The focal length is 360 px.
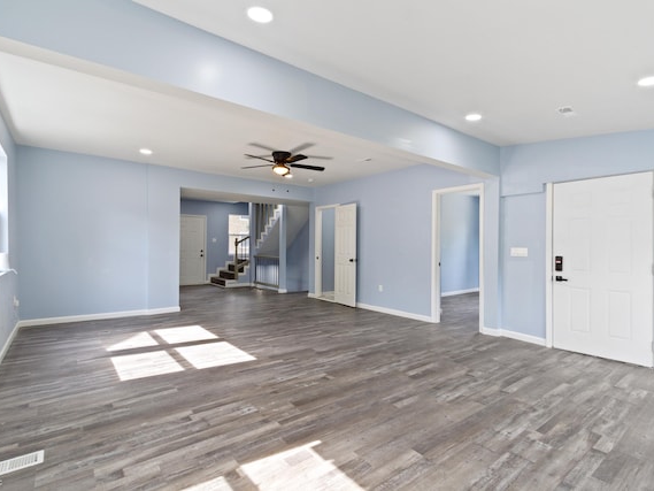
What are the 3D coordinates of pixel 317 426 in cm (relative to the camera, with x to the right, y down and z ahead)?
(-6, 129, 256)

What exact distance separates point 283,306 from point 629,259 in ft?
18.6

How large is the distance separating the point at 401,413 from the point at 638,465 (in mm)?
1450

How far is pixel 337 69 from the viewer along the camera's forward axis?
2903 millimetres

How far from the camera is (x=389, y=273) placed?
6.75 m

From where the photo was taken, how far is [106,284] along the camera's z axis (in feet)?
19.8

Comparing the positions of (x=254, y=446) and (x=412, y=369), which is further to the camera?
(x=412, y=369)

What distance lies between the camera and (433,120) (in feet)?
13.2

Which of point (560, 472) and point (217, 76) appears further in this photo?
point (217, 76)

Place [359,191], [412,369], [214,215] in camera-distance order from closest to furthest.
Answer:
[412,369] → [359,191] → [214,215]

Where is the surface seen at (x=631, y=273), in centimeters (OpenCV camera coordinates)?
(347, 31, 402)

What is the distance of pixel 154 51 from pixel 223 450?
8.25 ft

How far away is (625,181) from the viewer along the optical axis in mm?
4064

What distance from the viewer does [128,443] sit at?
2337 mm

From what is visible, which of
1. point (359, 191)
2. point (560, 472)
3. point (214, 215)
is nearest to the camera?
point (560, 472)

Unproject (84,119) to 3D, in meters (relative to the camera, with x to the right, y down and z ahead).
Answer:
(-2.77, -1.44, 4.17)

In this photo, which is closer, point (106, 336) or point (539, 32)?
point (539, 32)

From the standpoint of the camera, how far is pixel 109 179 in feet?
20.0

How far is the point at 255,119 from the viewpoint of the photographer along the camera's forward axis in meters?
2.89

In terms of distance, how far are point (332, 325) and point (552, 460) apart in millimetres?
3751

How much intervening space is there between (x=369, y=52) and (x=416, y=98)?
963 millimetres

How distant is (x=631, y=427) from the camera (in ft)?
8.49

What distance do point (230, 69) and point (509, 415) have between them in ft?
10.8
